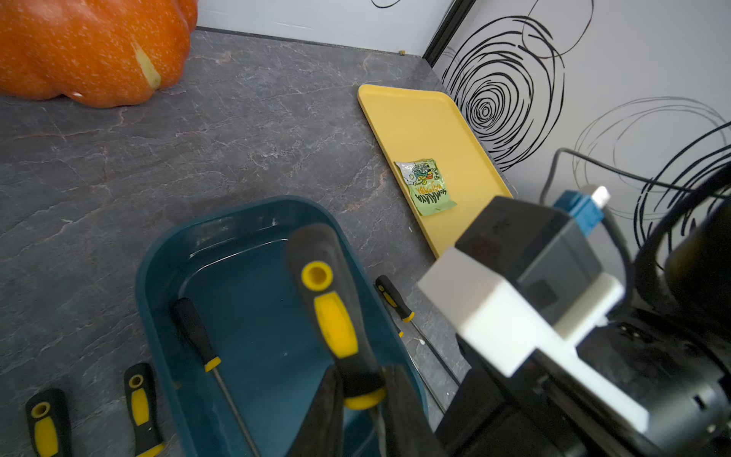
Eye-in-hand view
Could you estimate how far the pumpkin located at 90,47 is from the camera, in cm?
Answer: 20.6
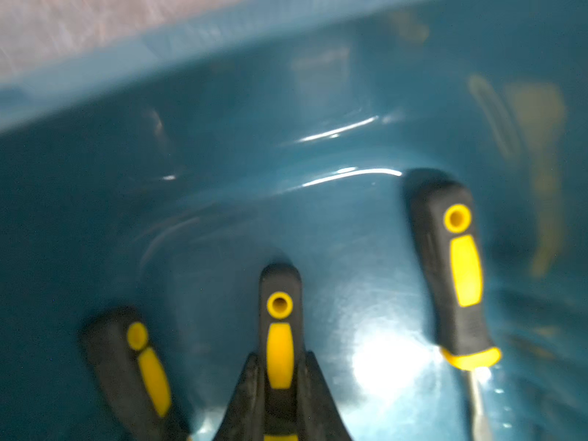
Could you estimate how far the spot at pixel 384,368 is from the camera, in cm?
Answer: 9.8
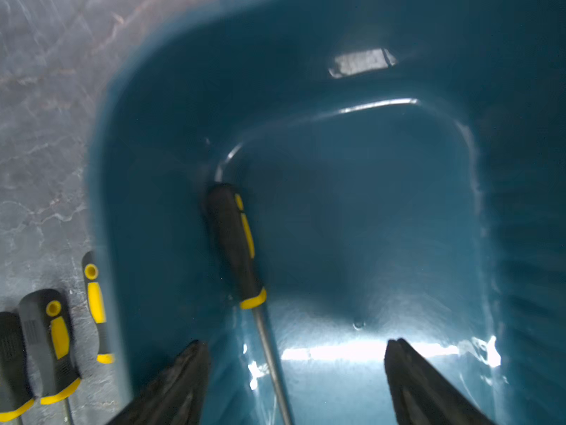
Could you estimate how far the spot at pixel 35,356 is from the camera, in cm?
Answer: 14.6
